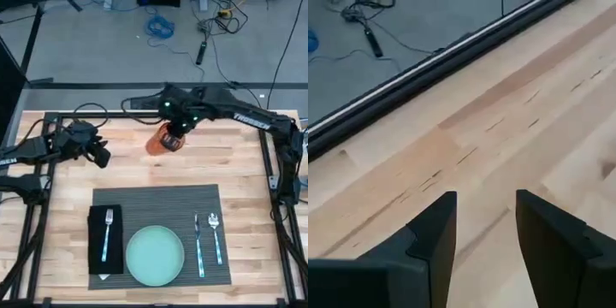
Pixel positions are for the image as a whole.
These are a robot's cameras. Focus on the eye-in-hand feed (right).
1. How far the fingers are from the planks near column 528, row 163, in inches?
8.4
